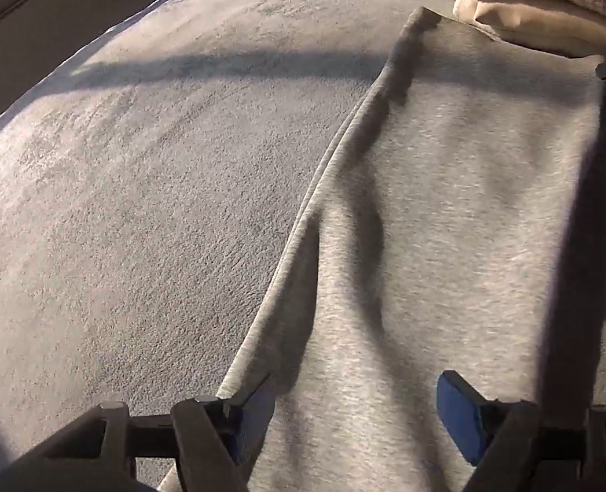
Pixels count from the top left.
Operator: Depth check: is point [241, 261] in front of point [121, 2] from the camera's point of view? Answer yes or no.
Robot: yes
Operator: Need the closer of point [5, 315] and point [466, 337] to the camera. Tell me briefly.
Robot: Point [466, 337] is closer to the camera.
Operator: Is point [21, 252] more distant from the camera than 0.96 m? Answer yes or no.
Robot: no
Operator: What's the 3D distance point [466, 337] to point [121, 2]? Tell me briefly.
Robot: approx 1.637 m
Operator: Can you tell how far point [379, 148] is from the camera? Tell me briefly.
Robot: Looks like 0.352 m.
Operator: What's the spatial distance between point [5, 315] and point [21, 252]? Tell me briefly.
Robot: Best guess: 0.077 m.
